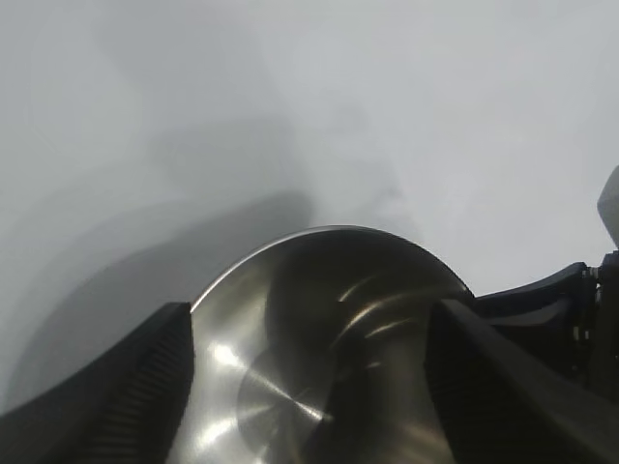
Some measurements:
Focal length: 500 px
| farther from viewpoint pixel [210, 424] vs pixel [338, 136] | pixel [338, 136] |
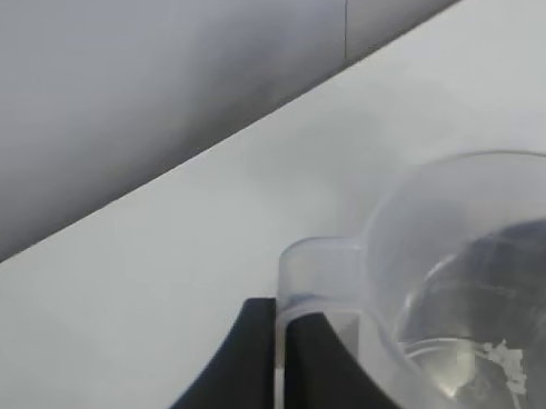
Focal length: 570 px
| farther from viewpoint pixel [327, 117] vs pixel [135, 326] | pixel [327, 117] |
